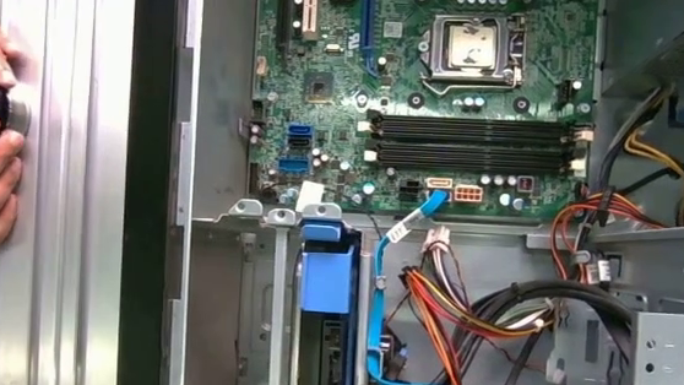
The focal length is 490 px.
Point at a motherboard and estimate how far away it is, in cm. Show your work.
Position in the image: (412, 77)
Edge pixels: (255, 71), (594, 92)
Apparent span = √((594 - 255)² + (92 - 71)²) = 340 px
Physical span ≈ 24.5 cm
Distance from the camera = focal length × physical span / apparent span = 490 × 24.5 / 340 = 35.3 cm
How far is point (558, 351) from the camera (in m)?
0.306
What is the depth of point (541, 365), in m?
0.361
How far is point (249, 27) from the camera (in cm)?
35.3
